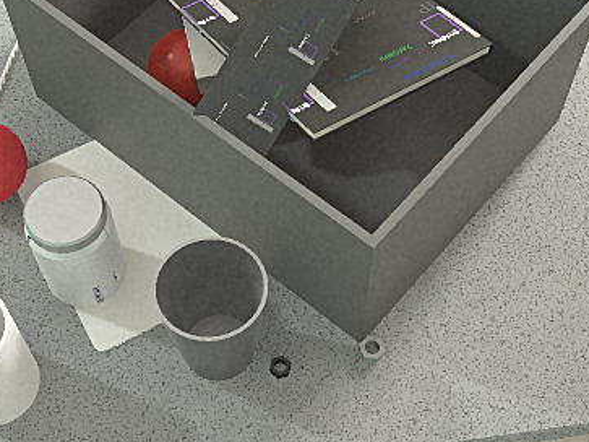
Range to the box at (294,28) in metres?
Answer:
around 0.806 meters
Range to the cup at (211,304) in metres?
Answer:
around 0.891 meters
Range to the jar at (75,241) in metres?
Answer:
around 0.818 meters
